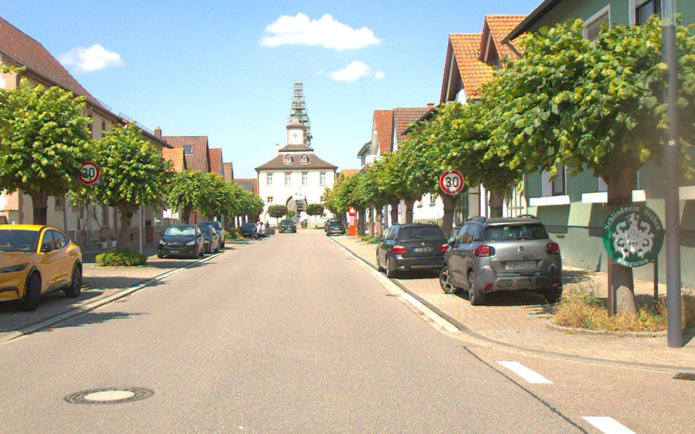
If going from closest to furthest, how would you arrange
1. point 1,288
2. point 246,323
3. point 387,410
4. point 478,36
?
point 387,410
point 246,323
point 1,288
point 478,36

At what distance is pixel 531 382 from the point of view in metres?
8.15

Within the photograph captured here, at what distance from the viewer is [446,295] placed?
18.6 m

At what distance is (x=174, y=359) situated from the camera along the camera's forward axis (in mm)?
9579

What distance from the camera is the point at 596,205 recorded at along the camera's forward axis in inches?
898

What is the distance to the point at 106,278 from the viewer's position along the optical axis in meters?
24.7

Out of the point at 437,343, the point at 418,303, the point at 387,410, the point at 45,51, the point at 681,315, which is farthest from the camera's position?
the point at 45,51

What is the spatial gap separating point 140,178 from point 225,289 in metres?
10.1

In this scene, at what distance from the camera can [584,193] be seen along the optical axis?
2383 centimetres

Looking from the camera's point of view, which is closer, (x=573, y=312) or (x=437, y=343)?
(x=437, y=343)

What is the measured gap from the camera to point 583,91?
11.9 metres

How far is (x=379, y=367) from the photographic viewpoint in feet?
29.4

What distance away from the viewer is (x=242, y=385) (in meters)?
8.00

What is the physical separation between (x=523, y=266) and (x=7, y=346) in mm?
9215

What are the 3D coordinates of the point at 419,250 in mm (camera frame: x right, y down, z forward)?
(1983, 874, 23250)

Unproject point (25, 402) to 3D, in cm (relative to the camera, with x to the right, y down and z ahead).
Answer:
(-273, 150, 701)

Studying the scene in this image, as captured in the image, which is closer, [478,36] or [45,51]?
[478,36]

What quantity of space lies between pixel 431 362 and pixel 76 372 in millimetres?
3866

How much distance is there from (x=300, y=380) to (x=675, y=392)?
3498 mm

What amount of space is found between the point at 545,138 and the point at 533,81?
932mm

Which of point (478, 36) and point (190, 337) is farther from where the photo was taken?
point (478, 36)

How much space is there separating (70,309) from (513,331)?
898cm

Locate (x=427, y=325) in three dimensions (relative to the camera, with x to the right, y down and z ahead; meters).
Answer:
(1.28, 1.67, 13.54)
